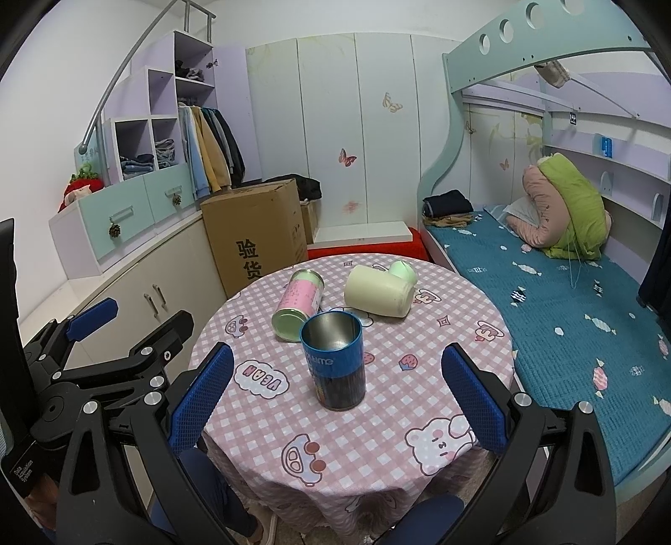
From the image, the width of the blue tin cup seen at 336,361 is estimated at 2.4 in.
A ruler laid along the cream cup seen at 380,291 would read about 4.4 in.
The pink-and-green tin and the small green cup seen at 403,271 differ in depth, and the closer of them is the pink-and-green tin.
The estimated width of the cream cup seen at 380,291 is 2.9 in.
Given the round table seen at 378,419 and the cardboard box, the farther one from the lens is the cardboard box.
The estimated distance from the round table to the pink-and-green tin seen at 299,304 is 8.2 in.
